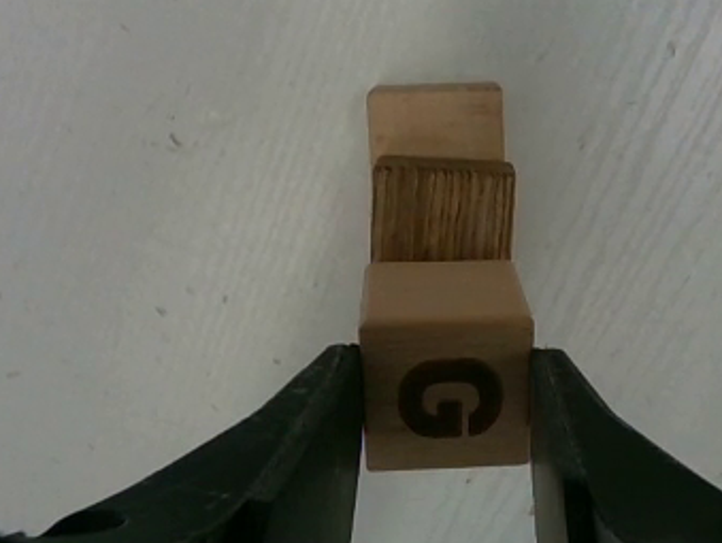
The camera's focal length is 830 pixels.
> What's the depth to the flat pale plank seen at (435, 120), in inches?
6.9 inches
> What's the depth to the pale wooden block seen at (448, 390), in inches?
5.8 inches
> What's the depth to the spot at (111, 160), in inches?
8.3 inches
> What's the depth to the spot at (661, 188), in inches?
7.8 inches
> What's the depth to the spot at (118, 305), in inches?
8.7 inches
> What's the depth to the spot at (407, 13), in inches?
7.6 inches
